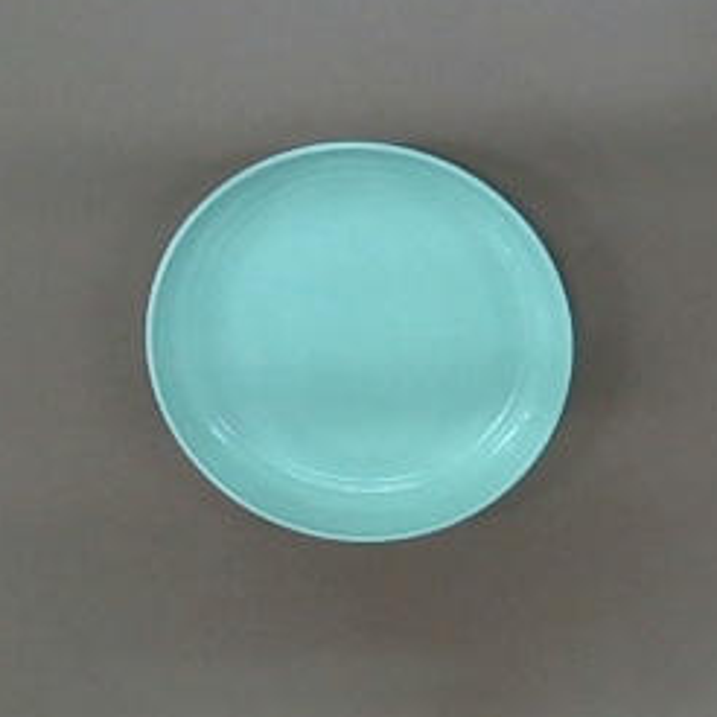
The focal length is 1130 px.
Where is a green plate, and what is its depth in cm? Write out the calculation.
Location: (357, 313)
Opposite edges: (212, 195), (505, 487)
Span in the image = √((505 - 212)² + (487 - 195)²) = 414 px
Real span ≈ 19.6 cm
Depth = focal length · real span / span in the image = 1130 · 19.6 / 414 = 53.5 cm
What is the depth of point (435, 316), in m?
0.541
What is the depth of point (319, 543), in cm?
59.4
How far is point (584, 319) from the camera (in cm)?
54.5
